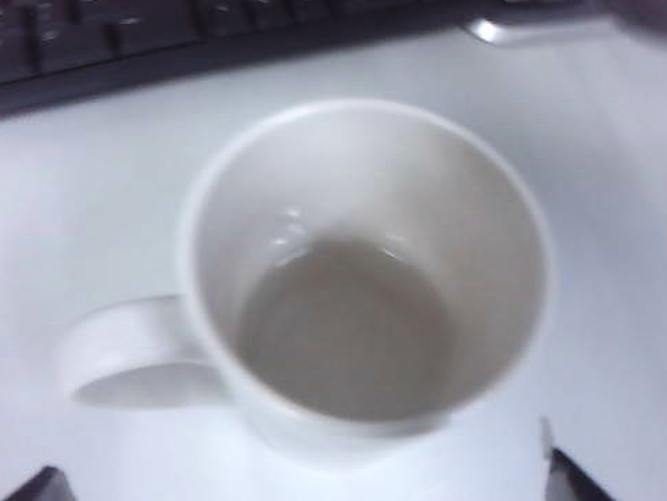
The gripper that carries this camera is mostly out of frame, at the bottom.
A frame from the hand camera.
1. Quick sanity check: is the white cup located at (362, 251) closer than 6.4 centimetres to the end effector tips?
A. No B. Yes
A
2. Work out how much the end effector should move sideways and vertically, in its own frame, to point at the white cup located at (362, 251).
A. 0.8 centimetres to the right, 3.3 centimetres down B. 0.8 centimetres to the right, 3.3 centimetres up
A
